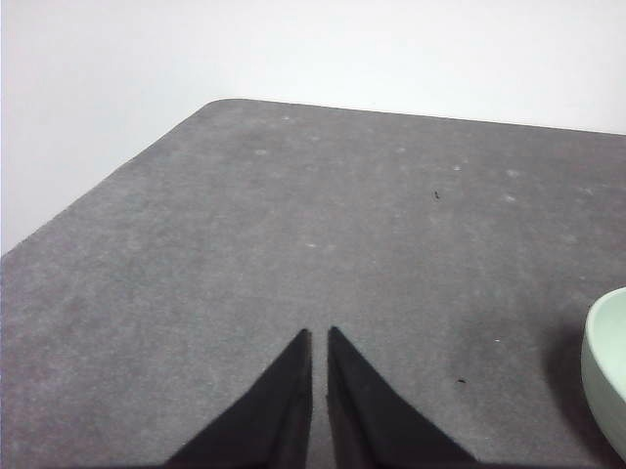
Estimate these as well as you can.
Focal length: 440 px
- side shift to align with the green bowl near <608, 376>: 13 centimetres to the right.
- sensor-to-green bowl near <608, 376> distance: 20 centimetres.
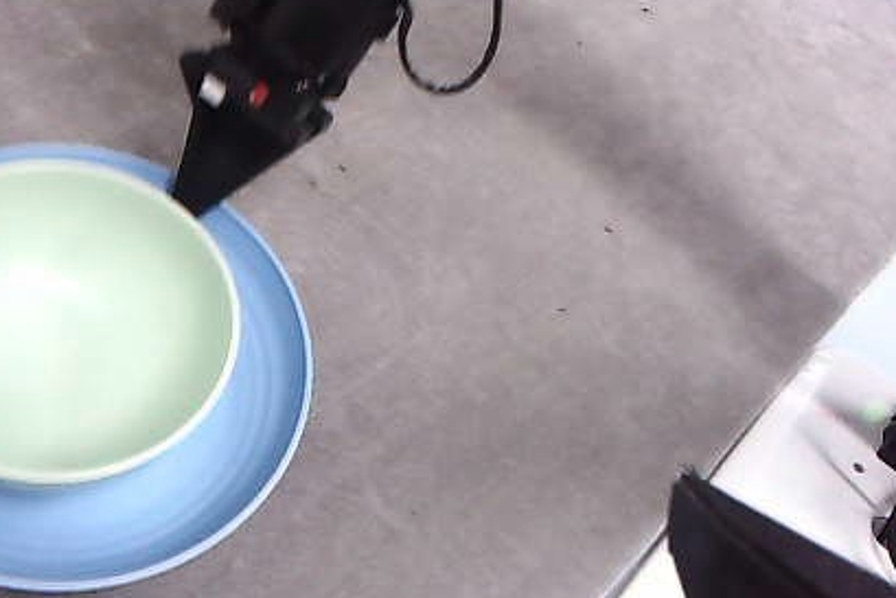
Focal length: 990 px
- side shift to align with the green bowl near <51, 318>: 12 centimetres to the left.
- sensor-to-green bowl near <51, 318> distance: 45 centimetres.
